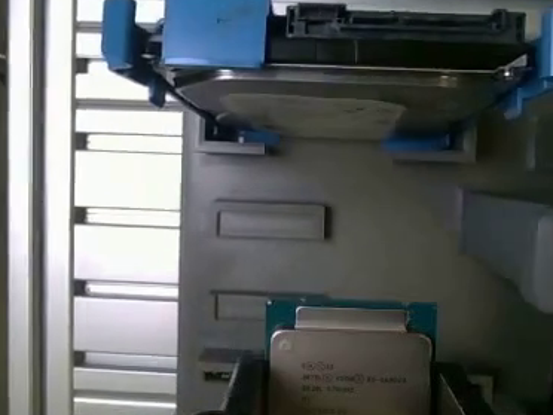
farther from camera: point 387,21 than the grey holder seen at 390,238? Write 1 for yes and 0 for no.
0
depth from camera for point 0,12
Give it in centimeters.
It's about 114.2 cm away.
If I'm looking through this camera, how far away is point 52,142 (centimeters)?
That's 31.9 cm.
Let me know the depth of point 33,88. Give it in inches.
Roughly 12.4 in.
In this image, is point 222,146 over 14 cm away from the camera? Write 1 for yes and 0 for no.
1
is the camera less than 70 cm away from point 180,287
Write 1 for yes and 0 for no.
1
